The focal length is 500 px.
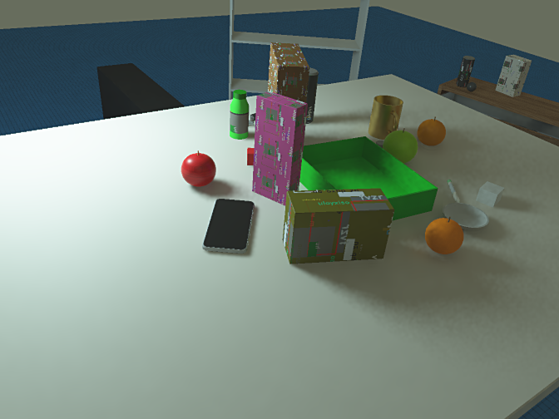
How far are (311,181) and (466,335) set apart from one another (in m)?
0.424

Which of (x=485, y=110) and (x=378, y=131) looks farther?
(x=485, y=110)

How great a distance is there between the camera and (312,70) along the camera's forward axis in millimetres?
1244

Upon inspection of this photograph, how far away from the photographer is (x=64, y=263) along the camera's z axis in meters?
0.776

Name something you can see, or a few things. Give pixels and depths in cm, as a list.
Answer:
- box (278,145): 90.4 cm
- phone (229,226): 87.3 cm
- bottle (239,115): 115.7 cm
- block (490,194): 99.9 cm

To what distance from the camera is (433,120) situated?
1.213m

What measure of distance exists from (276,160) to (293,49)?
29.6cm

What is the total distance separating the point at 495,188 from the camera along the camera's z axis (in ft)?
3.320

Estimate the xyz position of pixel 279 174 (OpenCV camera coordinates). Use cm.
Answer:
(0.1, -6.4, 93.1)

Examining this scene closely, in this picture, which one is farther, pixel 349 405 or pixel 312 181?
pixel 312 181

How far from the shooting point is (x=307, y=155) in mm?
1078

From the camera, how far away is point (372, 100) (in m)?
1.482

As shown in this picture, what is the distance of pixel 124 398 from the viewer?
0.584 meters

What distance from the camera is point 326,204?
784mm

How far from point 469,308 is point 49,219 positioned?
2.319 feet

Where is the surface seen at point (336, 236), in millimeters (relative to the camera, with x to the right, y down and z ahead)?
(91, 43, 794)

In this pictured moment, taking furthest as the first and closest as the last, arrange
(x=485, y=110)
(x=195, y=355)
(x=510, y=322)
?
(x=485, y=110) > (x=510, y=322) > (x=195, y=355)

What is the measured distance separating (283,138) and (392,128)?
446mm
